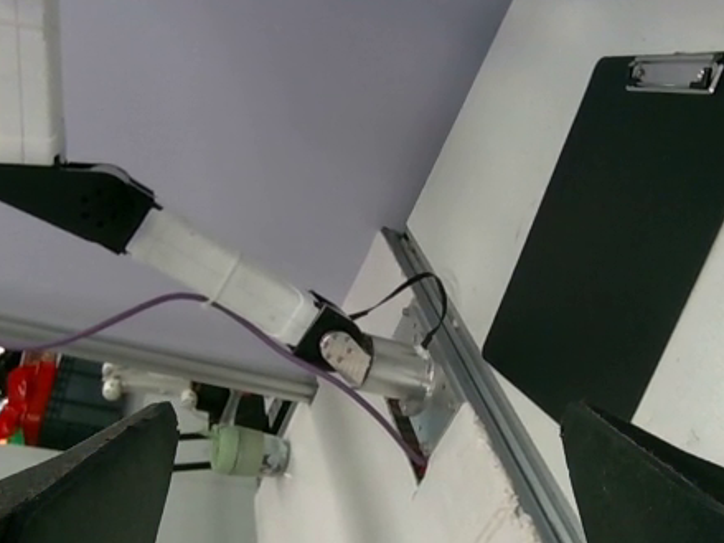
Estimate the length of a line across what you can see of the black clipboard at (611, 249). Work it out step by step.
Real size ≈ 30.4 cm
Endpoints: (539, 406), (700, 55)
Size in pixels = √((700 − 539)² + (406 − 55)²) = 386 px
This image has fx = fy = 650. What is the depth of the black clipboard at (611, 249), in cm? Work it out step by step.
Depth = focal length × real size / size in pixels = 650 × 30.4 / 386 = 51.2 cm
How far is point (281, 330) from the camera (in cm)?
65.9
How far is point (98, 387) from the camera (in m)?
3.123
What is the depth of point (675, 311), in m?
0.455
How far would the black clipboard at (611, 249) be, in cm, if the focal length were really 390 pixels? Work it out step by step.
Depth = focal length × real size / size in pixels = 390 × 30.4 / 386 = 30.7 cm
